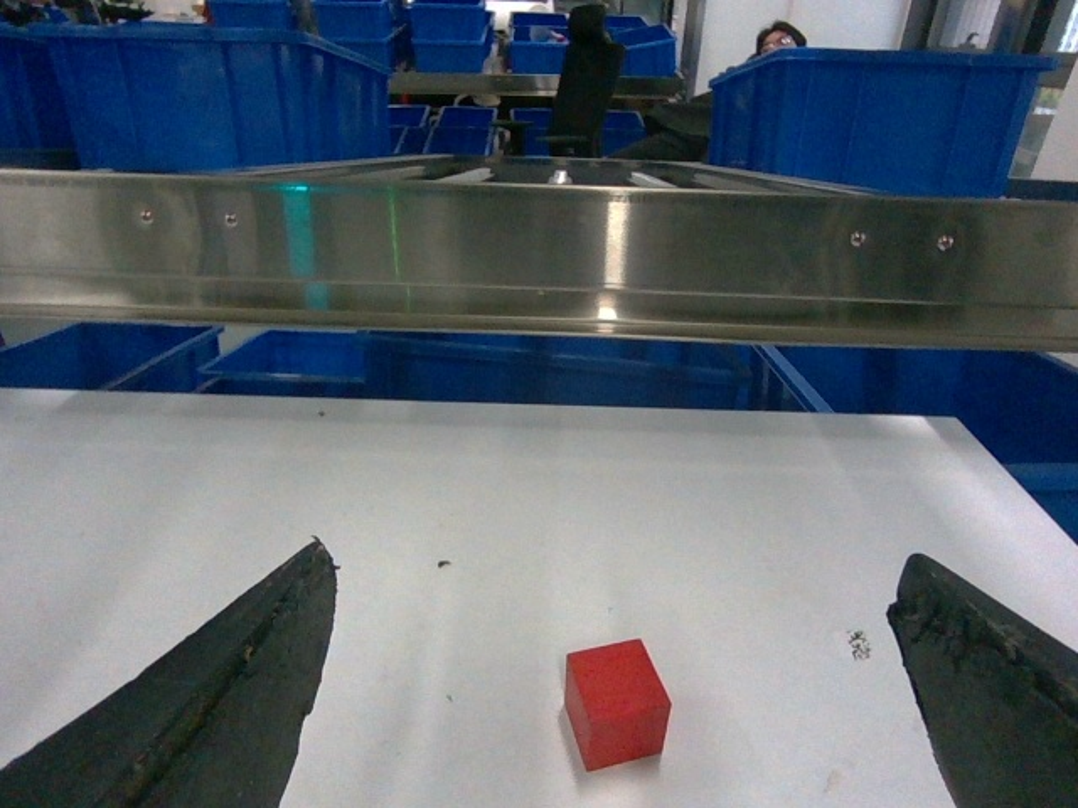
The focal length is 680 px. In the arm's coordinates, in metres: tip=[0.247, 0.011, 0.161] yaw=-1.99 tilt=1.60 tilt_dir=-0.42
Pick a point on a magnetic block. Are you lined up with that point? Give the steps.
Magnetic block: pixel (615, 701)
Where the gripper would land if lowered straight down: below the image
Offset right in the image ≈ 0.019 m
Offset up in the image ≈ 0.106 m
Image right, in the arm's axes = (cos(yaw), sin(yaw)) = (cos(-1.99), sin(-1.99)) = (-0.407, -0.913)
Image up, in the arm's axes = (-sin(yaw), cos(yaw)) = (0.913, -0.407)
Move = offset right × image right + offset up × image up = 0.019 × (-0.407, -0.913) + 0.106 × (0.913, -0.407) = (0.089, -0.060) m
New position = tip + move = (0.247, 0.011) + (0.089, -0.060) = (0.336, -0.049) m
Distance to move = √(0.089² + (-0.060)²) = 0.107 m
Lined up (within 0.02 m)? 0.107 ≥ 0.02, so no
